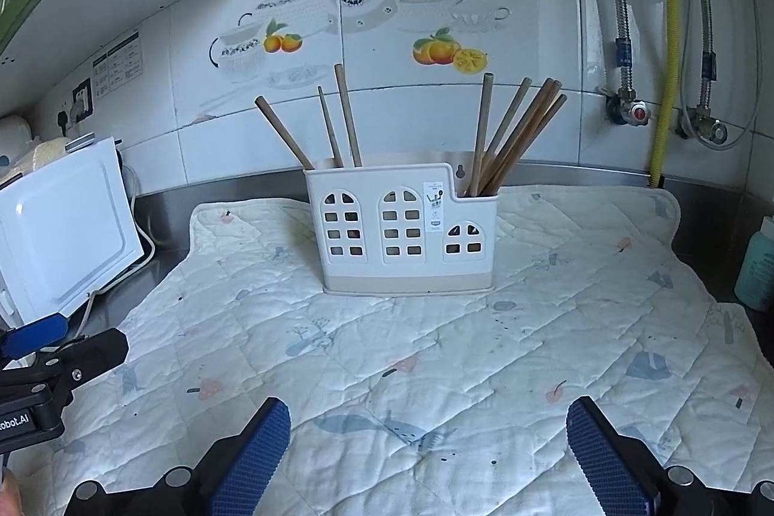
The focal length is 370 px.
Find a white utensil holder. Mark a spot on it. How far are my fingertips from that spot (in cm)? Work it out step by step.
Where the fingertips would meet: pixel (428, 402), depth ≈ 12.9 cm
White utensil holder: pixel (391, 235), depth ≈ 36.5 cm
Ahead = object depth − fingertip depth = 36.5 − 12.9 = 23.6 cm
Right of the fingertips ≈ -3.5 cm
Down from the fingertips ≈ -10.2 cm
Distance = √(ahead² + right² + down²) = √(23.6² + (-3.5)² + (-10.2)²) = 25.9 cm
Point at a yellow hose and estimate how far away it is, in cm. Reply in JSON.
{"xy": [671, 94], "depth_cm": 36.8}
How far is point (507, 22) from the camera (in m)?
0.378
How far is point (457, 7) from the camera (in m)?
0.374
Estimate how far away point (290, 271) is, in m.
0.460
